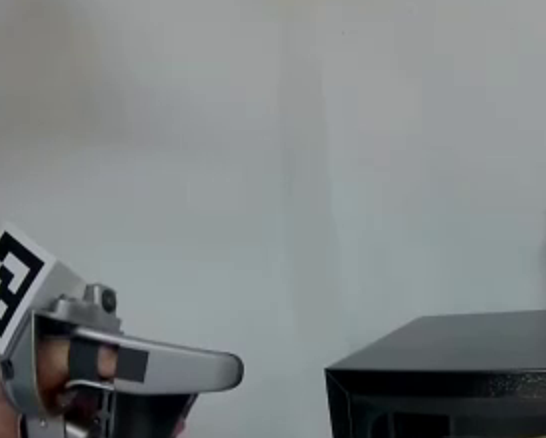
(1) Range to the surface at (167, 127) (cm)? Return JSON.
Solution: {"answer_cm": 59.0}
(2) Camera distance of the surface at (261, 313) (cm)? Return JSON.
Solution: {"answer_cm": 63.7}
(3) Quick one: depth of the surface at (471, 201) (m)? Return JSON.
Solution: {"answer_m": 0.478}
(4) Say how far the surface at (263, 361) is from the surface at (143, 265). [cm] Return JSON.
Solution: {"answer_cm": 30.2}
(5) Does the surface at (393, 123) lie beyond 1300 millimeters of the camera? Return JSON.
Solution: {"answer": false}
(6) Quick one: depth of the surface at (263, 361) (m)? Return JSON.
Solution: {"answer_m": 0.606}
